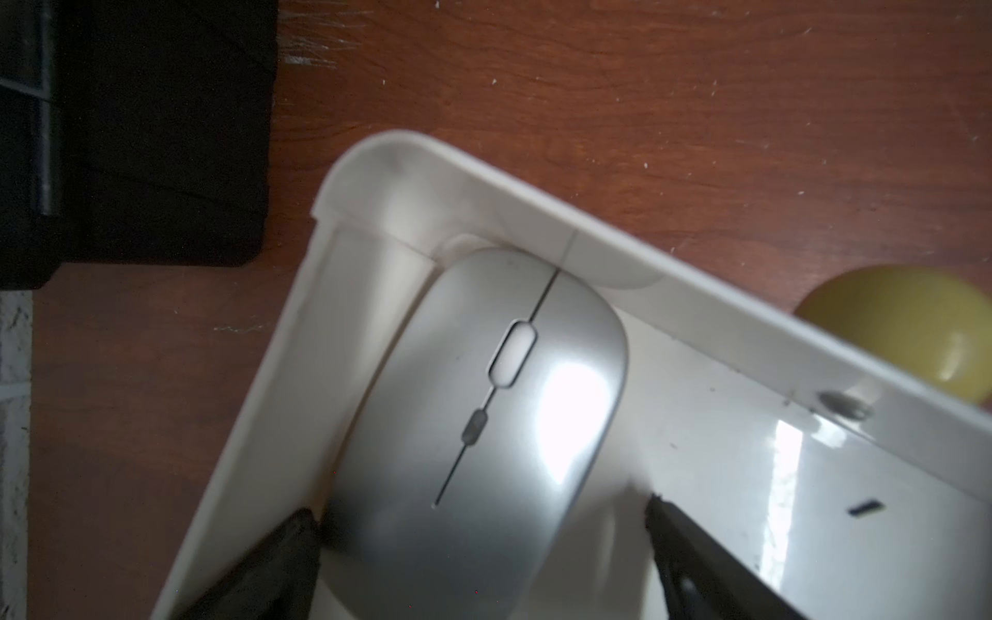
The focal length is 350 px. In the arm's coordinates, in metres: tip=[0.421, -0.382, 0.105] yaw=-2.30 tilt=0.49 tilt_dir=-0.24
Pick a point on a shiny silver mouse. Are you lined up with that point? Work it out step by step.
Shiny silver mouse: pixel (483, 408)
Spot straight below the gripper: (529, 416)
Error right in the image ≈ -0.002 m
Error up in the image ≈ 0.026 m
Image right, in the arm's axes = (cos(yaw), sin(yaw)) = (cos(-2.30), sin(-2.30)) = (-0.666, -0.746)
Image up, in the arm's axes = (-sin(yaw), cos(yaw)) = (0.746, -0.666)
Move = error right × image right + error up × image up = -0.002 × (-0.666, -0.746) + 0.026 × (0.746, -0.666) = (0.021, -0.016) m
Goal = tip + move = (0.421, -0.382) + (0.021, -0.016) = (0.442, -0.398) m
Distance to move = √(0.021² + (-0.016)²) = 0.026 m
Lined up (within 0.02 m)? 0.026 ≥ 0.02, so no
